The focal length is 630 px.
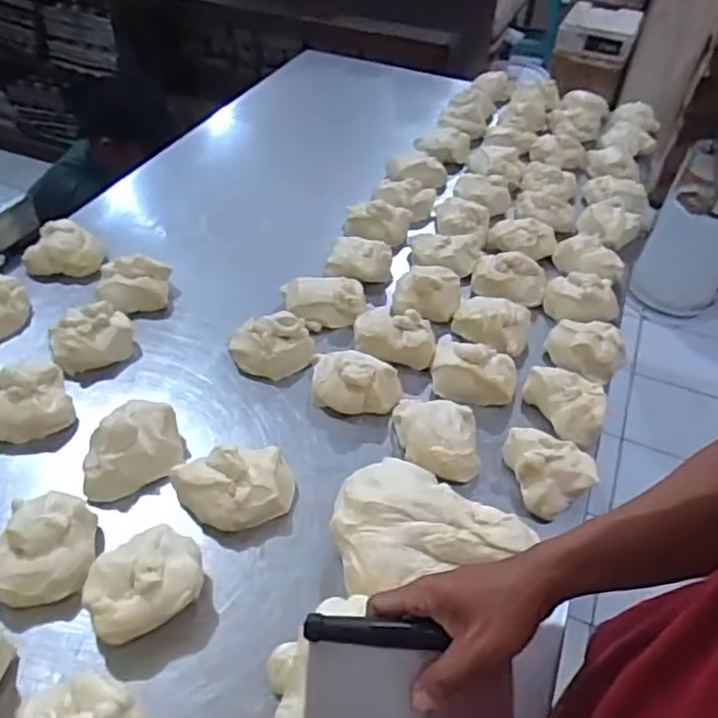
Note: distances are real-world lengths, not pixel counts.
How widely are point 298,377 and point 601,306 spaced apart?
0.46 meters

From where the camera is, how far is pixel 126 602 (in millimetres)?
554

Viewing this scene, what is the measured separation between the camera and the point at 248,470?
25.82 inches

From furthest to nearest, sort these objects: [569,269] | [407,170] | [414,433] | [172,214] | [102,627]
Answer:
[172,214] > [407,170] > [569,269] > [414,433] > [102,627]

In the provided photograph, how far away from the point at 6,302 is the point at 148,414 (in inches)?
12.65

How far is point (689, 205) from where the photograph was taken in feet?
7.37

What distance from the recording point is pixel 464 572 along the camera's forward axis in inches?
18.59

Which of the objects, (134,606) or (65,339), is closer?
(134,606)

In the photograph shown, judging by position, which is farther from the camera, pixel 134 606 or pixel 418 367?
pixel 418 367

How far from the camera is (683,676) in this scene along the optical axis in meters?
0.34

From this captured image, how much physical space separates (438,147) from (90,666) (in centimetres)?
102.9

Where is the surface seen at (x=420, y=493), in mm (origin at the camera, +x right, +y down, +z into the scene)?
(62, 135, 634)

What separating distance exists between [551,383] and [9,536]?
60.2 centimetres

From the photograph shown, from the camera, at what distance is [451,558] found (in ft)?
1.95

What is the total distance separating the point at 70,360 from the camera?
2.634 ft

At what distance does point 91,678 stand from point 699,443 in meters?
1.99

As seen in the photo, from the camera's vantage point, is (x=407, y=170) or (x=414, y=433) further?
(x=407, y=170)

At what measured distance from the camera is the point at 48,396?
0.73 metres

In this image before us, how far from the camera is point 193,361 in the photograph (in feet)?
2.75

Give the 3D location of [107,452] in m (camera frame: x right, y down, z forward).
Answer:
(-0.264, 0.098, 0.663)

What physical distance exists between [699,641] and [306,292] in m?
0.67

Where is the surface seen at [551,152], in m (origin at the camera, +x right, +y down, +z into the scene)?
(0.381, -0.408, 1.247)

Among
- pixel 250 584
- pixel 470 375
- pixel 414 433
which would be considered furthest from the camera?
pixel 470 375
